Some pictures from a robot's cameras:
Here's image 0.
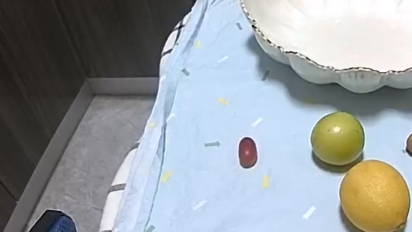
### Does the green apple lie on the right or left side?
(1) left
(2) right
2

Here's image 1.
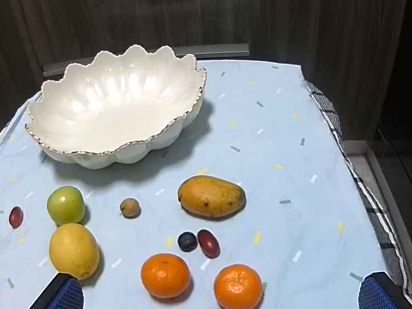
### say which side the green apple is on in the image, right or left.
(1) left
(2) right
1

